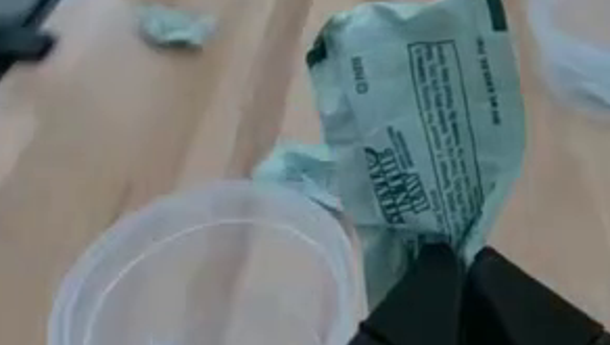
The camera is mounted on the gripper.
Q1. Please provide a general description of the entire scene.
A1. A black gripper holds a pale green, printed packet above a light brown surface with a wood-like appearance. A round, translucent plastic item lies in the foreground, and another translucent item is partly visible at the upper right. Smaller pale green crumpled pieces rest on the surface, and a dark object appears at the upper left edge.

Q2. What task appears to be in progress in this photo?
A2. The gripper appears to be picking up or moving a pale green packet.

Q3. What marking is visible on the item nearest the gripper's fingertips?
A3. It bears dark printed text, part of which is enclosed in a rectangular outline.

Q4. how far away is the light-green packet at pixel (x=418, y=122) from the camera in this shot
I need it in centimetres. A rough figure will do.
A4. About 10 cm

